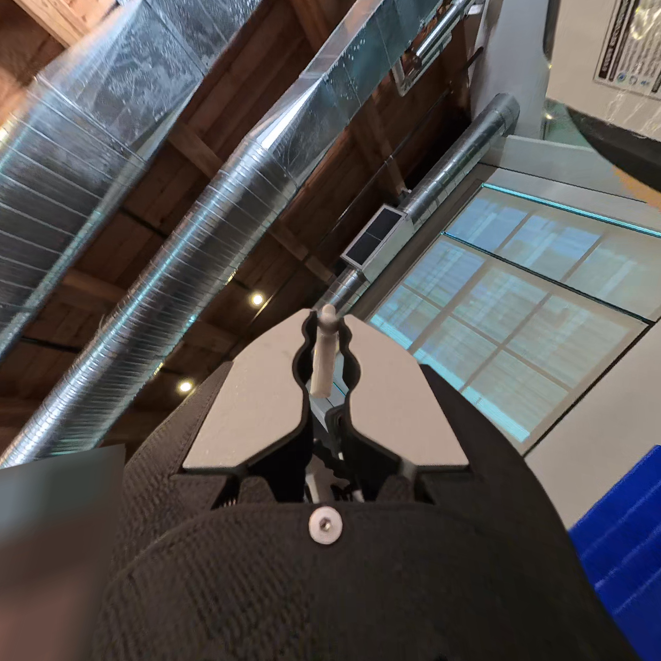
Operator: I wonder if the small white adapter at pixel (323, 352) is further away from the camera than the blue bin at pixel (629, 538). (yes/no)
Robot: no
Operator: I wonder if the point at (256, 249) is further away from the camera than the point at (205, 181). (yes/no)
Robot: yes
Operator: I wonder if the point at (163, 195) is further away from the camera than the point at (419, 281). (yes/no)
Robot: no
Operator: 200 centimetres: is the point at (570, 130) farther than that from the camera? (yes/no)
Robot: yes
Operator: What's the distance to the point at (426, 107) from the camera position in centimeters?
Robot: 302
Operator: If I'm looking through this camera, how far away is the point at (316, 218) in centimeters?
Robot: 298
